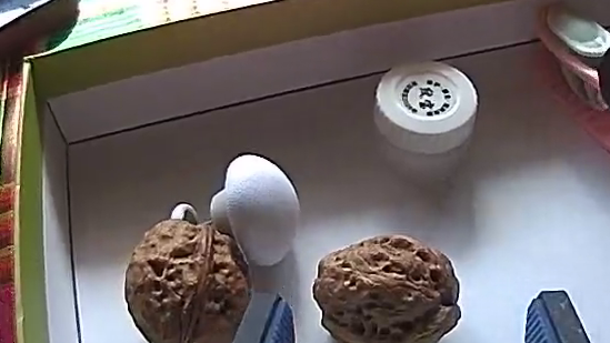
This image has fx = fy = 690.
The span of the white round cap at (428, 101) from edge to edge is 26 millimetres.
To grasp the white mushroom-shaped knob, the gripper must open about 23 millimetres.
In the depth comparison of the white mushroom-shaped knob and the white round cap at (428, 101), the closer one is the white mushroom-shaped knob.
